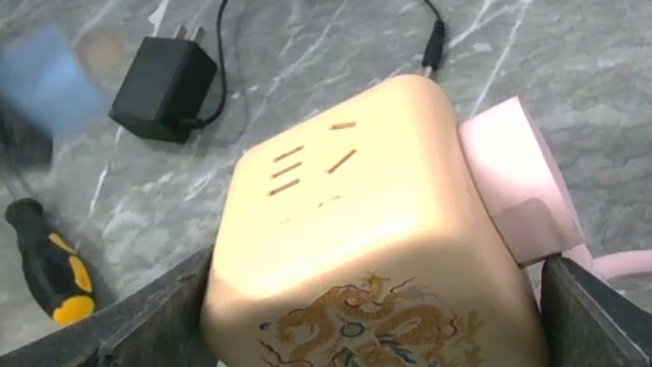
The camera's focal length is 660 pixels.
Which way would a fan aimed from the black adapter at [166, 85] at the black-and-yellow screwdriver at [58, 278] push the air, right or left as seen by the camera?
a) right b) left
b

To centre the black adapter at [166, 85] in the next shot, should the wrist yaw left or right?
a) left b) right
a

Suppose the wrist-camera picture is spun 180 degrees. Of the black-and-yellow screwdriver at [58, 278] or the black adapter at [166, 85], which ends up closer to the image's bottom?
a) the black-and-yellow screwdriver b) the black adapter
b

